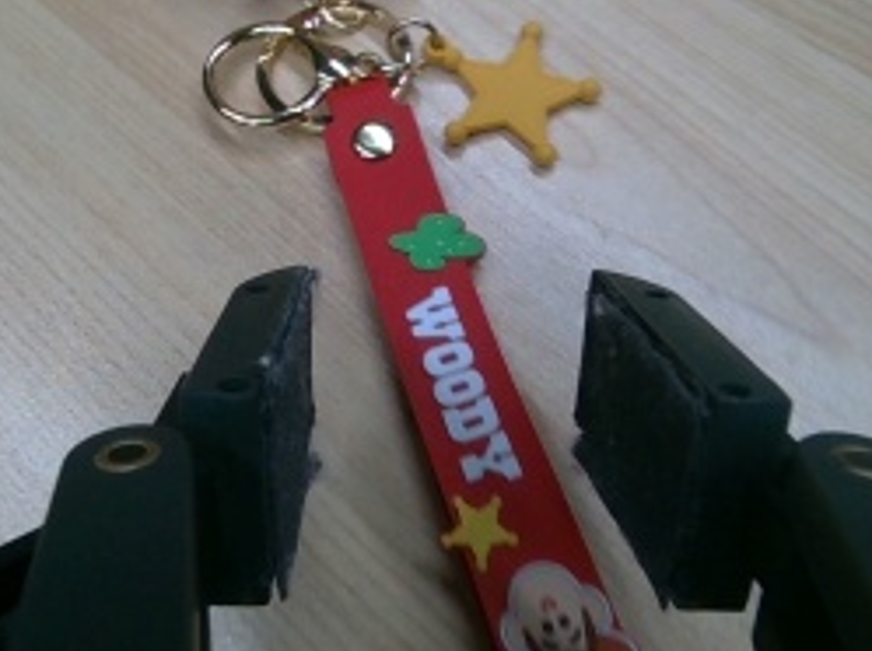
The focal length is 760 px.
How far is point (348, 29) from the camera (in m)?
0.148
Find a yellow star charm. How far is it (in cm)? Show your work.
Pixel: (516, 89)
Edges: (470, 104), (598, 86)
Size in the image = √((598 − 470)² + (104 − 86)²) = 129 px
Physical size ≈ 2.4 cm
Depth = focal length × physical size ÷ size in the image = 760 × 2.4 ÷ 129 = 14.1 cm
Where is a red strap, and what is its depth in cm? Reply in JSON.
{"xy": [562, 645], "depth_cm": 9.7}
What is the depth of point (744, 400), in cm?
7.0
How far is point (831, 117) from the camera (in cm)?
13.6
